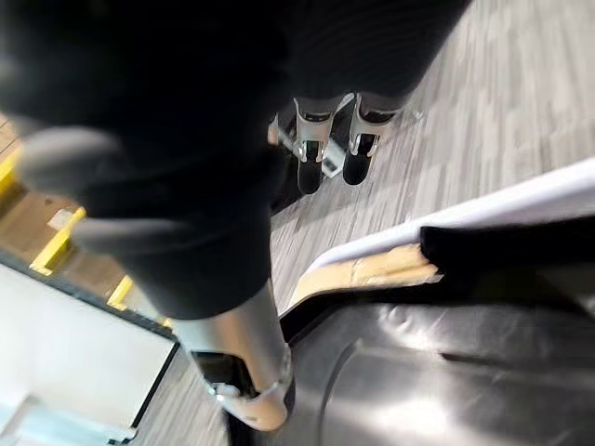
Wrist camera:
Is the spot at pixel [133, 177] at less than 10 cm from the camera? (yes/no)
yes
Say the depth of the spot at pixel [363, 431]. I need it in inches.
6.1 in
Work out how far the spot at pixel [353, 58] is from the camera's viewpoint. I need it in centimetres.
6.2 cm
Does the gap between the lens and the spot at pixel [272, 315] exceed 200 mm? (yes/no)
no
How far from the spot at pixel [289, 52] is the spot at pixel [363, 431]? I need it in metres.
0.181 m
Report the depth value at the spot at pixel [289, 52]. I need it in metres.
0.055 m
